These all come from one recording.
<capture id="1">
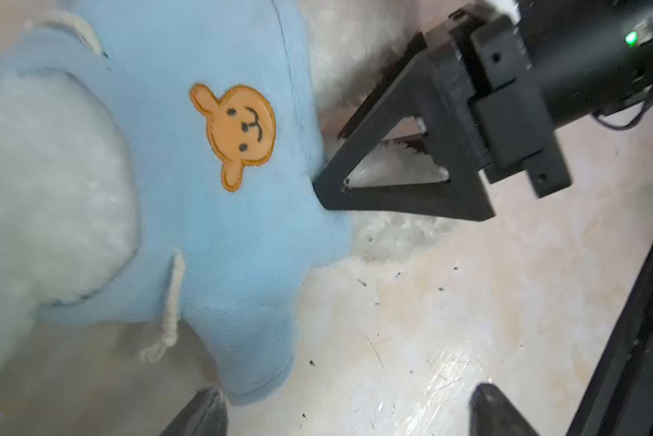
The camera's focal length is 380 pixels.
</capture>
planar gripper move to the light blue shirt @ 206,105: left 47 mm; up 53 mm
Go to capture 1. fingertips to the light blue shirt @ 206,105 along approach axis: 73 mm
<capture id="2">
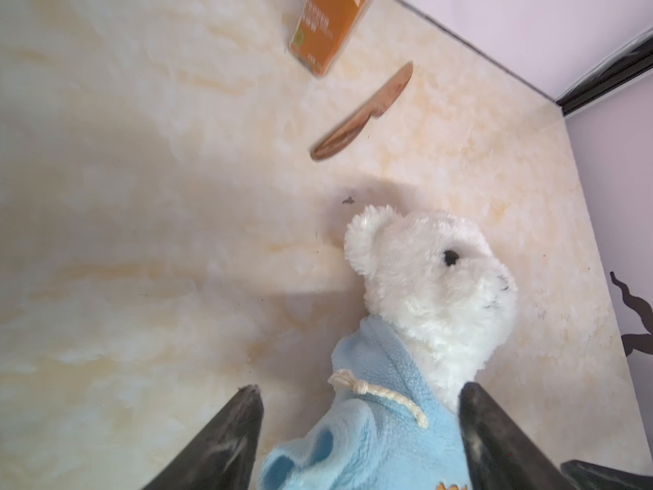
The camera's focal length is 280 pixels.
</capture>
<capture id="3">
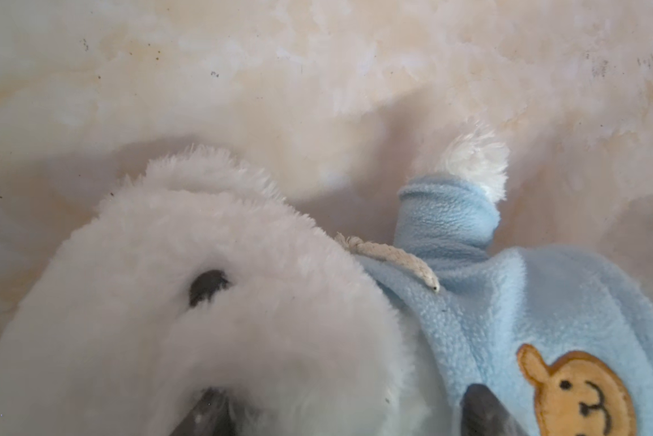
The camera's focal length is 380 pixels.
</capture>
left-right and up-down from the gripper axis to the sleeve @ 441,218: right 45 mm; up 3 mm
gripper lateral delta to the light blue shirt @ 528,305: right 66 mm
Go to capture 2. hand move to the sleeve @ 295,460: left 26 mm; down 48 mm; forward 9 mm
